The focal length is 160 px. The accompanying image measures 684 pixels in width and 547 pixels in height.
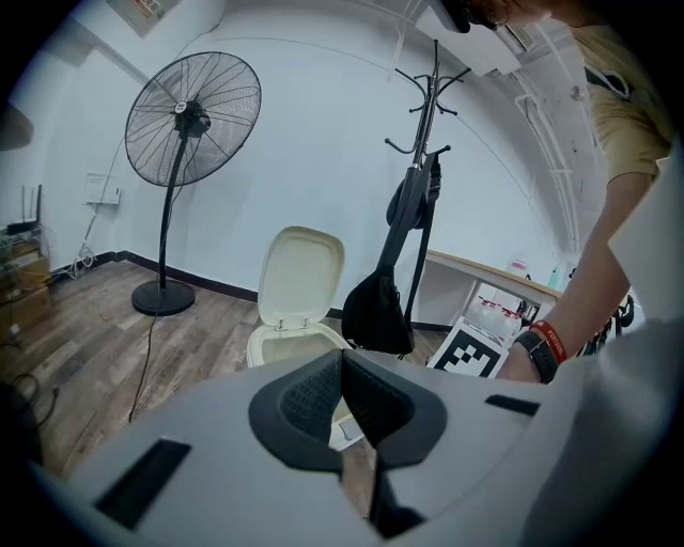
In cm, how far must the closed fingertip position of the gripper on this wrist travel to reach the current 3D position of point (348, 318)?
44.0

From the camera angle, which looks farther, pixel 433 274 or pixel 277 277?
pixel 433 274

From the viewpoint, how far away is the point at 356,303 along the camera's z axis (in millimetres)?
523

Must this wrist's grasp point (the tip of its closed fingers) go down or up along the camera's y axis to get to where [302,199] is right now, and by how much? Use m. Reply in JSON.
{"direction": "up", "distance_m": 0.537}

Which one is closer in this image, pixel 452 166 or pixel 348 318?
pixel 348 318

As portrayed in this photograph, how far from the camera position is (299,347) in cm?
41.2

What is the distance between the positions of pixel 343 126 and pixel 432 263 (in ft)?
4.377

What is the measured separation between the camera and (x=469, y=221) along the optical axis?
137.5cm

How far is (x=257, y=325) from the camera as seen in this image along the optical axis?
89.9 cm

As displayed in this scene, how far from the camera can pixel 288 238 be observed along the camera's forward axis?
28.2 centimetres

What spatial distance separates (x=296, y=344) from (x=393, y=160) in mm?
1349

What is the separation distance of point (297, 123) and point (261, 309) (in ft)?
4.062

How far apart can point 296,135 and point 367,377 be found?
131.5 centimetres

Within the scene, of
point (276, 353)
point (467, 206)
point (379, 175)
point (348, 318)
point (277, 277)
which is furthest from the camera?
point (467, 206)

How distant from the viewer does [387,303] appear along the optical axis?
0.479m

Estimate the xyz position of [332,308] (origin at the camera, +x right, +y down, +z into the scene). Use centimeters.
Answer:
(-6.9, 30.3, 128.1)

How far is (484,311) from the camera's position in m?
1.492

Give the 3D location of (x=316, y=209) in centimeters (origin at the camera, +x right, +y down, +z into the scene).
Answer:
(-16.8, -41.8, 106.3)

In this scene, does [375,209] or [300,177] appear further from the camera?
[375,209]

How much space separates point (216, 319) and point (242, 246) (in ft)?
1.685

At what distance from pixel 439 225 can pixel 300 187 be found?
3.969 feet

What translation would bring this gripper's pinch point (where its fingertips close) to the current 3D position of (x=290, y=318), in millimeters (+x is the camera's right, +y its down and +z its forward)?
(-130, 62, 258)

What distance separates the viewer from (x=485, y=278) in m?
0.739

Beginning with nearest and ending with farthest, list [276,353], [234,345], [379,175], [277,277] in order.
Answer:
1. [277,277]
2. [276,353]
3. [234,345]
4. [379,175]

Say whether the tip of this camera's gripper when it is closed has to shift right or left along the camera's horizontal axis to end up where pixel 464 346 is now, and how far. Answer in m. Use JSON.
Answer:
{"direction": "right", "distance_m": 0.118}

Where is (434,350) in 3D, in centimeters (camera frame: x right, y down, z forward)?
(85.2, 73.8, 127.7)

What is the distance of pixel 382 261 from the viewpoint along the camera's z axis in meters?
0.543
